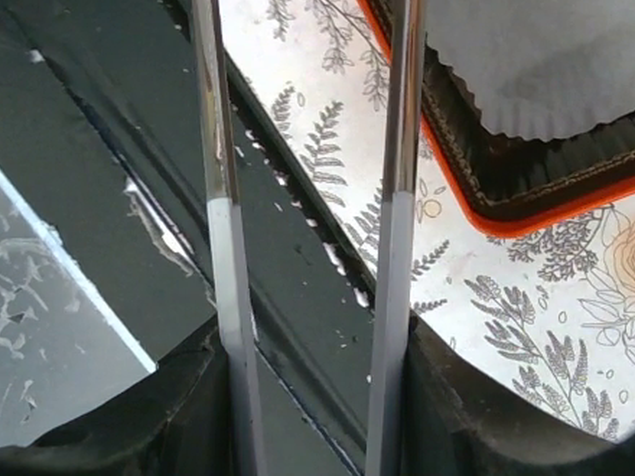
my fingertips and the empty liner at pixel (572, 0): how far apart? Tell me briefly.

The distance from the fingertips to the empty liner at pixel (572, 0) is 5.4 in.

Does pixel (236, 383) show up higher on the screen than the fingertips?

No.

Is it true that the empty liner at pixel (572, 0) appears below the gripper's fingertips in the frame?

No.

